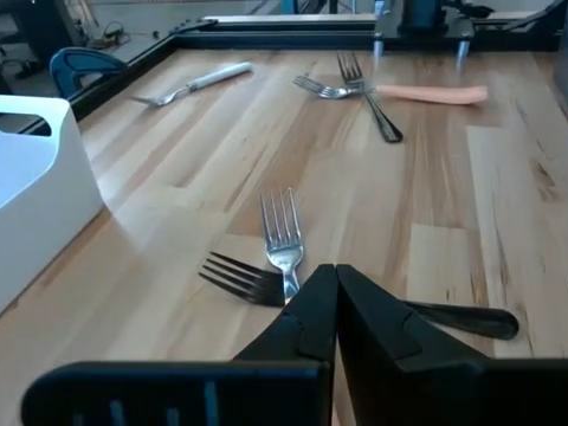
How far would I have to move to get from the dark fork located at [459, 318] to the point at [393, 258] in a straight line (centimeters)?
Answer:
5
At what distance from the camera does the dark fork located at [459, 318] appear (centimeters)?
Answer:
20
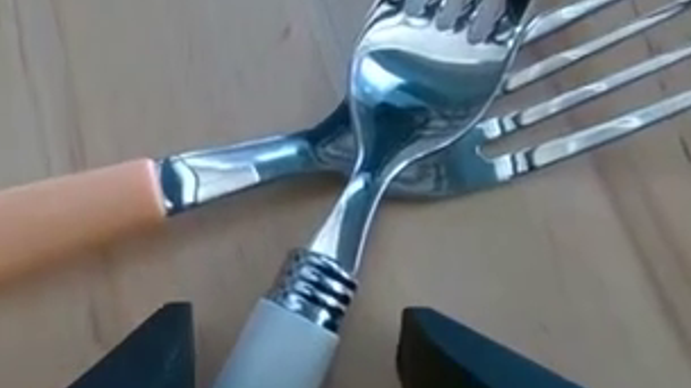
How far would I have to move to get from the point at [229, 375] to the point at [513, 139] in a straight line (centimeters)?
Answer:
5
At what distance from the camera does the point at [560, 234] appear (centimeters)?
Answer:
11
